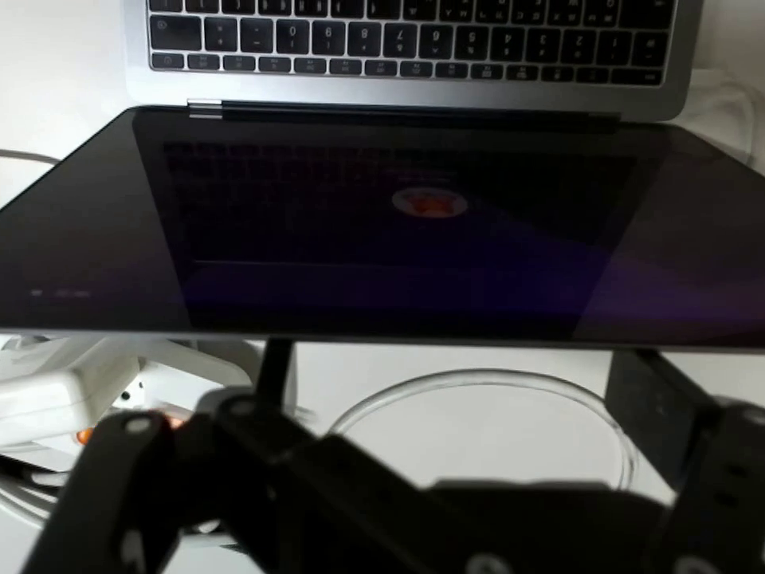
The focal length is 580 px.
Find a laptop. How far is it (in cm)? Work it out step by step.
Location: (561, 57)
Opposite edges: (127, 60), (692, 60)
Apparent size = 692 - 127 = 565 px
Actual size ≈ 30.1 cm
Depth = focal length * actual size / apparent size = 580 * 30.1 / 565 = 30.9 cm
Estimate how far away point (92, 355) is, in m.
0.261
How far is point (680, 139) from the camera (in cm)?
30.0
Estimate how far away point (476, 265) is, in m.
0.168
